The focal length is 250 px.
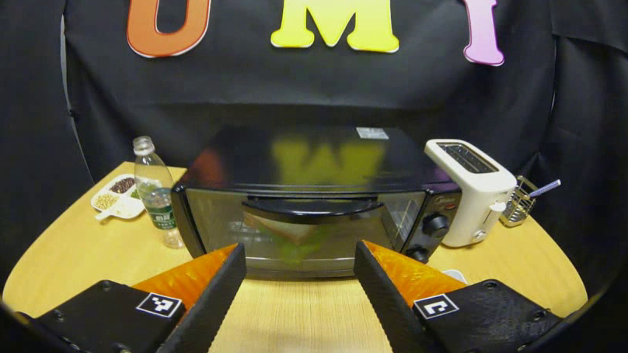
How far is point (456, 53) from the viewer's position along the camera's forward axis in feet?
1.841

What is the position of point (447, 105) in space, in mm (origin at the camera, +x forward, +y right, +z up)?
(638, 404, 228)

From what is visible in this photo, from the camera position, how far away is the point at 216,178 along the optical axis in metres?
0.253

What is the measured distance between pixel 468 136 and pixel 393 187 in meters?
0.633

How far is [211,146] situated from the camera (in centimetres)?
32.3

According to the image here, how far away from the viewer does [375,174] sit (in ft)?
0.901

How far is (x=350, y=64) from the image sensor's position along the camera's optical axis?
58.5 centimetres

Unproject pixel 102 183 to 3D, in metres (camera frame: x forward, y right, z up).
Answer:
(0.481, -0.554, -0.048)

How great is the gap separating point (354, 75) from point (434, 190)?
0.476 m

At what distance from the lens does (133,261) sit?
32.4cm

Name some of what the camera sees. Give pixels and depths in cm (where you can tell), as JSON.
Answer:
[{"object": "black electric oven", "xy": [308, 198], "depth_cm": 24.1}, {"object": "water bottle", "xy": [155, 192]}, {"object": "sandwich", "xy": [286, 233], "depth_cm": 28.4}, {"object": "white toaster", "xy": [469, 187], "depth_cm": 33.8}, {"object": "small snack dish", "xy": [116, 198], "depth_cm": 42.7}]

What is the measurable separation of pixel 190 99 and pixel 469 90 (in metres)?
0.830

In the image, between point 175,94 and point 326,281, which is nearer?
point 326,281

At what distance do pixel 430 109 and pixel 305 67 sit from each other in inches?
15.23

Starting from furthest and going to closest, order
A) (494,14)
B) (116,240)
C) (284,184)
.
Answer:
(494,14), (116,240), (284,184)

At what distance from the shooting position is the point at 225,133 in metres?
0.368

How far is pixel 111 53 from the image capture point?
1.536 ft

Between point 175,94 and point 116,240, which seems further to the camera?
point 175,94
